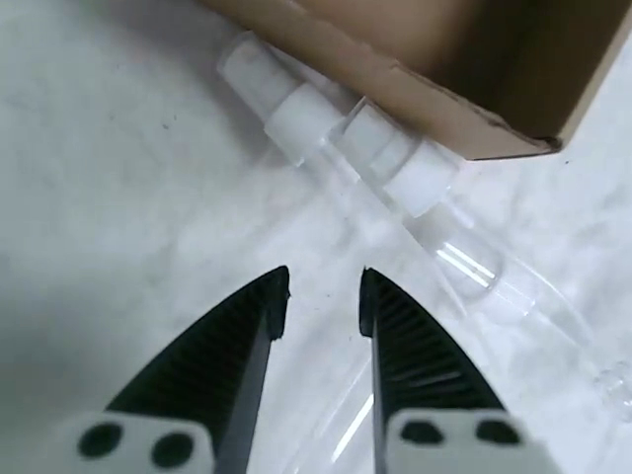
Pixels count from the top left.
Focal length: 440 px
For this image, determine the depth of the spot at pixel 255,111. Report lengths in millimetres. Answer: 166 millimetres.
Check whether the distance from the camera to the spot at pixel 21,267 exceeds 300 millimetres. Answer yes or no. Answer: No.
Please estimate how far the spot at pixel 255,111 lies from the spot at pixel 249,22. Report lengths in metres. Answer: 0.030 metres.
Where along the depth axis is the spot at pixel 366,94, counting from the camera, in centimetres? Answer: 16.8 centimetres.
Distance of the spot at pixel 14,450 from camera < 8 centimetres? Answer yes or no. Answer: No.
